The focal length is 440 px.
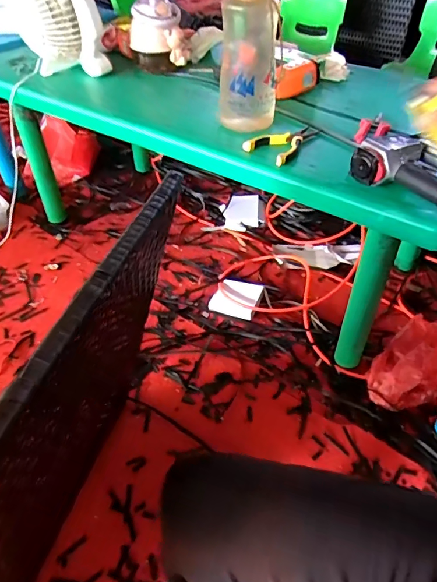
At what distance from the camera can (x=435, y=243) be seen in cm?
64.0

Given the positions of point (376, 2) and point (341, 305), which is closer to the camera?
point (341, 305)

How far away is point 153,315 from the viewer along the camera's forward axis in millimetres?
1172

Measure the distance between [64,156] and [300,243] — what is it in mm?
970

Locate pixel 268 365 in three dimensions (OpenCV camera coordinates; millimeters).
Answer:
(120, 178, 1038)

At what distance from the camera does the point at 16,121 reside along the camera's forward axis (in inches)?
50.33

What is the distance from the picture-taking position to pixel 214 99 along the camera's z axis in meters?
1.03

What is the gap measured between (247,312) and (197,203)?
61.2cm

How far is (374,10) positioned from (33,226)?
216.0 cm

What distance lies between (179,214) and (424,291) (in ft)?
2.74

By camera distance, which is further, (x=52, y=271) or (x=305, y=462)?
(x=52, y=271)

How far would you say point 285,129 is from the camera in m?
0.85

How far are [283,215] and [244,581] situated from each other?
122.7 cm

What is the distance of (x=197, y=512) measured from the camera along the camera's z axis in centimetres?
39.0

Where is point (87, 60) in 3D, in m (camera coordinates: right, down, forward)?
(-0.320, -0.563, 1.074)

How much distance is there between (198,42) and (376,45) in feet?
5.19

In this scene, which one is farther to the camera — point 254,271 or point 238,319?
point 254,271

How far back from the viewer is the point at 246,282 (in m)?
1.23

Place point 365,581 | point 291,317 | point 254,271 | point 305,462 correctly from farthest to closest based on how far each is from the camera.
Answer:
point 254,271 → point 291,317 → point 305,462 → point 365,581

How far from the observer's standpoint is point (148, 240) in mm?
718

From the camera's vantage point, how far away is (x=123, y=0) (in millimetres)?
2112

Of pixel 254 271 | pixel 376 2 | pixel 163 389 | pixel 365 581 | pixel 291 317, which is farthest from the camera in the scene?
pixel 376 2

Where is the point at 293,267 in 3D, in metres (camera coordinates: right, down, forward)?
(0.228, -0.070, 1.309)
